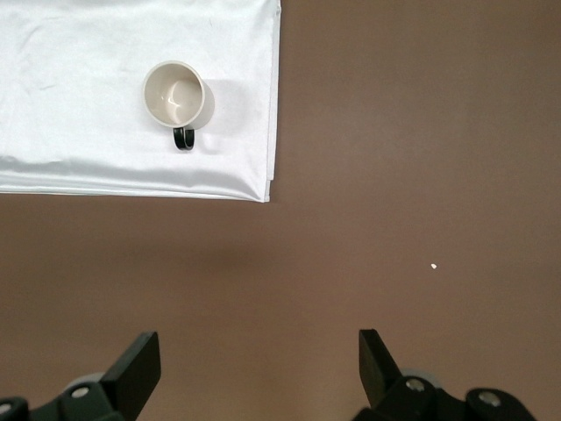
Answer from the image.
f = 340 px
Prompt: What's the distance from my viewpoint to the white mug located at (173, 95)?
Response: About 578 mm.

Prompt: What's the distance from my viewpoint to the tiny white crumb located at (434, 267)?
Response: About 601 mm.

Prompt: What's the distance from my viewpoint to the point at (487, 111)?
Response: About 564 mm.

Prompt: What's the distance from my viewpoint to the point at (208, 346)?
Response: About 635 mm.

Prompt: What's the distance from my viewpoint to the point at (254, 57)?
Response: About 562 mm.

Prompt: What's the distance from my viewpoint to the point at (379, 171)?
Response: About 583 mm.

